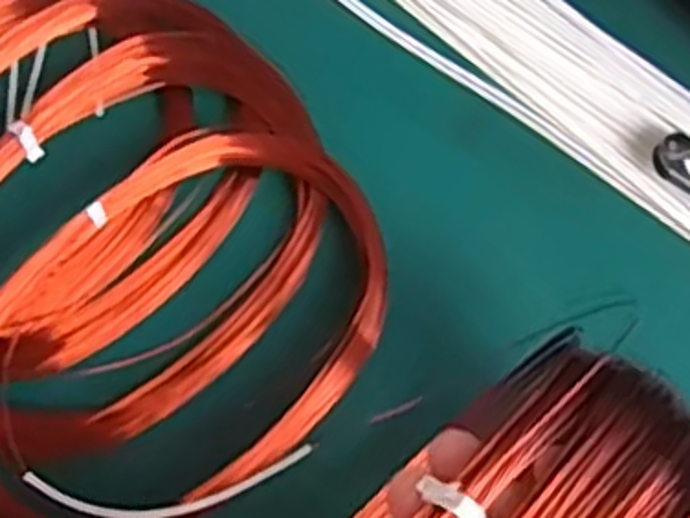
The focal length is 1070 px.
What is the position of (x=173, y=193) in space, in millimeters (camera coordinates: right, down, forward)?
(-62, -24, 385)

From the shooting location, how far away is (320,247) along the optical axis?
383mm

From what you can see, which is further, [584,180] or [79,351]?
[584,180]

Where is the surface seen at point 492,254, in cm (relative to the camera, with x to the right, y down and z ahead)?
(5.6, -0.2, 41.1)

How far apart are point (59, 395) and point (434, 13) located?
20.4cm

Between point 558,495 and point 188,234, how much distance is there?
17.9 cm

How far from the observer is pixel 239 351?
375 millimetres

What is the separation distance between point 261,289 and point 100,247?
5.9 centimetres

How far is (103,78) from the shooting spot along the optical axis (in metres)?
0.384

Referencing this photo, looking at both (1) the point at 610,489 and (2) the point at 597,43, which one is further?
(2) the point at 597,43

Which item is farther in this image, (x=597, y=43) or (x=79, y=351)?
(x=597, y=43)

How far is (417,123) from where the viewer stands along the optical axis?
41.8 cm

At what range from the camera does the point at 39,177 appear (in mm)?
382

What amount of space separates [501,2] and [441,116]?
5.1 centimetres

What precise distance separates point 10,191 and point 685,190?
244 mm

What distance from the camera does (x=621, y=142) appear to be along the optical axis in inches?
16.02

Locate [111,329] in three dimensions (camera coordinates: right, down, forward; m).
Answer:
(-0.082, 0.025, 0.371)

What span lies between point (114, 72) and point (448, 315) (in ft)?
0.501

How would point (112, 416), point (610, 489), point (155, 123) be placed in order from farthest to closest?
point (155, 123)
point (112, 416)
point (610, 489)

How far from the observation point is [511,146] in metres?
0.418

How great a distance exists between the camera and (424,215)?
41.4 cm

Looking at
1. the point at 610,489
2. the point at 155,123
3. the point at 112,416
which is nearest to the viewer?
the point at 610,489

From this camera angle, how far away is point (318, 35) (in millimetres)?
419
